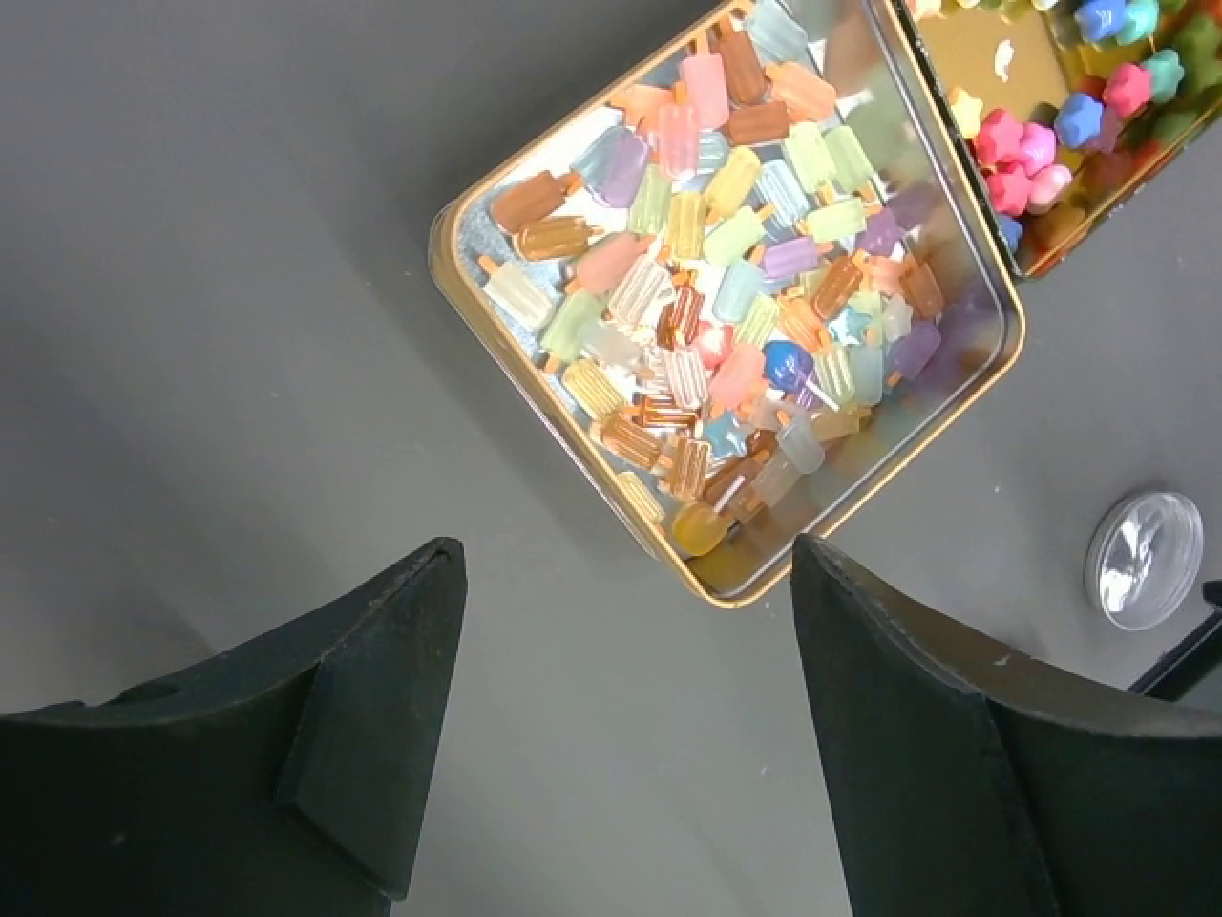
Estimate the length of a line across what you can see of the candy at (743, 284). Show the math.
Real size: about 2.8 cm
Edge pixels: (725, 321), (754, 263)
Size in pixels = sqrt((754 - 725)^2 + (321 - 263)^2) = 65 px
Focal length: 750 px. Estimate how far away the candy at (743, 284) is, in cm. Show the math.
Distance = focal length * real size / size in pixels = 750 * 2.8 / 65 = 32.3 cm
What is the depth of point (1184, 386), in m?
0.439
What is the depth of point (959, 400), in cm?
31.4
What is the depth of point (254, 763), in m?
0.068
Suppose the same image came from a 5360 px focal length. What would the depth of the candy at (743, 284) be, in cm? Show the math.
Distance = focal length * real size / size in pixels = 5360 * 2.8 / 65 = 230.9 cm
